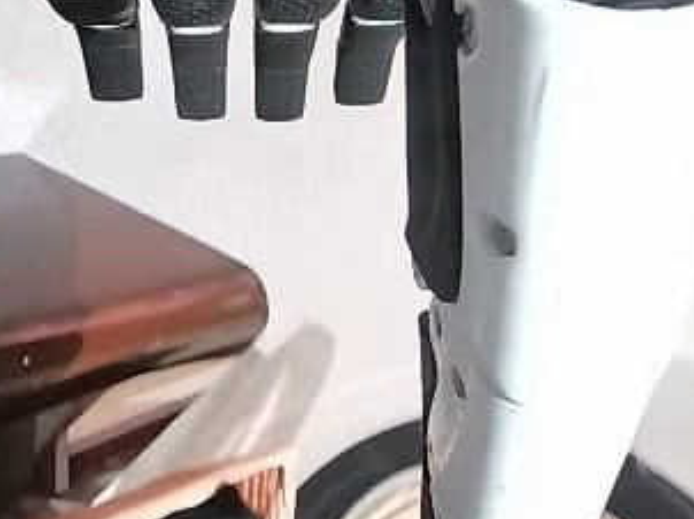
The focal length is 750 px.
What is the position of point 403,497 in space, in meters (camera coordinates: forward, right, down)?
(0.638, 0.042, 0.191)

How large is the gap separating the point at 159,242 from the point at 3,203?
138 mm

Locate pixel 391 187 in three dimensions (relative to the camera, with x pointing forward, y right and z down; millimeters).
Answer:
(1129, 65, -112)

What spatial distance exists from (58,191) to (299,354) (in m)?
0.522

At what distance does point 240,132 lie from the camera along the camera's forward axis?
0.878m

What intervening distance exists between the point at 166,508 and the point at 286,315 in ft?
1.997

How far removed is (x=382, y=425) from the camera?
3.951ft

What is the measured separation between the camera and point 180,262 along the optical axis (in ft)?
1.518

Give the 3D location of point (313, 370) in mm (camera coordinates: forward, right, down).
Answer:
(1056, -51, 154)

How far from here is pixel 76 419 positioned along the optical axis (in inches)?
15.48

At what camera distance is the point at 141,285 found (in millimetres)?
424

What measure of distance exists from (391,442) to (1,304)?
0.434m

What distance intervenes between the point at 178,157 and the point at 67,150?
13.8cm

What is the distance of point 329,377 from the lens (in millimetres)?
1086

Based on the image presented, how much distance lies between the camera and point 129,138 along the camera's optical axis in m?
0.765

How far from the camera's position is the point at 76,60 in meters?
0.701

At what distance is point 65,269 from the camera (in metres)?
0.427
